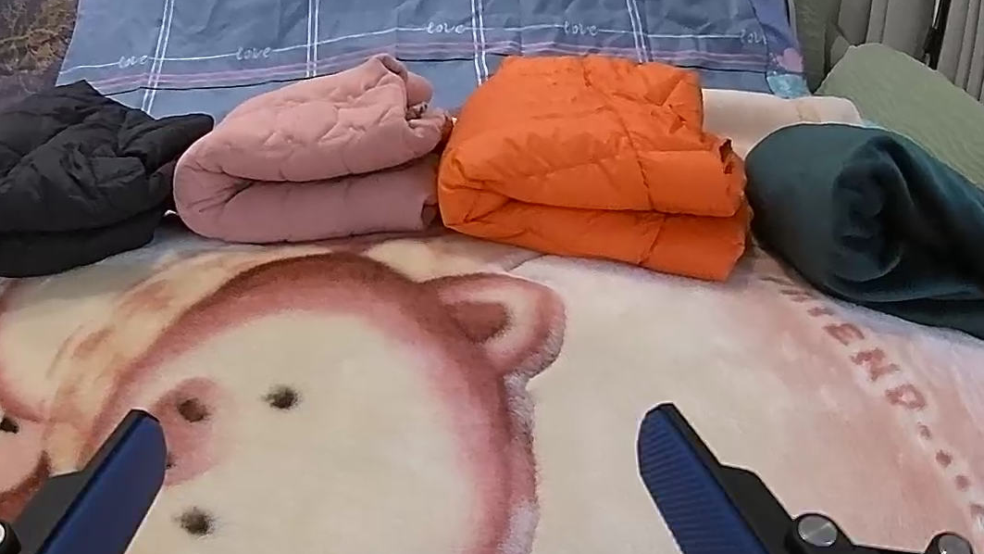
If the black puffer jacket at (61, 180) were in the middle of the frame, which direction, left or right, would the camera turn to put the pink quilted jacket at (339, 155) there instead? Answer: right
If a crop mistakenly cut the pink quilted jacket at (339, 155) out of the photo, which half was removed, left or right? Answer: left
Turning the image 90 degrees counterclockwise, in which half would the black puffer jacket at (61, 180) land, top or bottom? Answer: bottom
